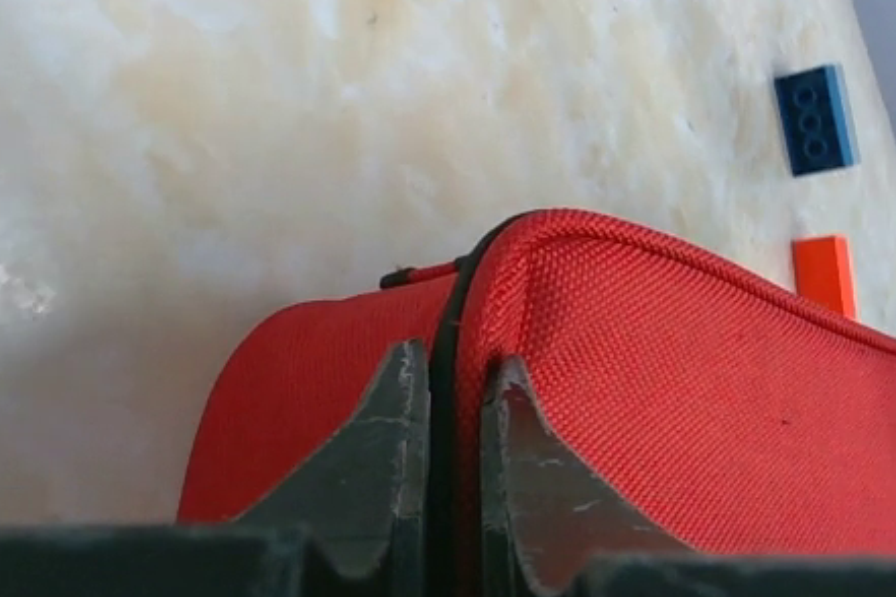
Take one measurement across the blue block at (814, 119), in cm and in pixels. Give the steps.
Real size ≈ 6.4 cm
Edge pixels: (805, 70), (825, 172)
Size in the image = sqrt((825 - 805)^2 + (172 - 70)^2) = 104 px
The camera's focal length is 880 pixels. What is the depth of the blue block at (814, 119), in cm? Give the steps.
Depth = focal length * real size / size in the image = 880 * 6.4 / 104 = 54.2 cm
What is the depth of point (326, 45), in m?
0.249
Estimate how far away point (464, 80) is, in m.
0.297
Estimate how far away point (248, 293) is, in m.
0.218
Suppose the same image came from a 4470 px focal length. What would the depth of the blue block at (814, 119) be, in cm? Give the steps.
Depth = focal length * real size / size in the image = 4470 * 6.4 / 104 = 275.1 cm
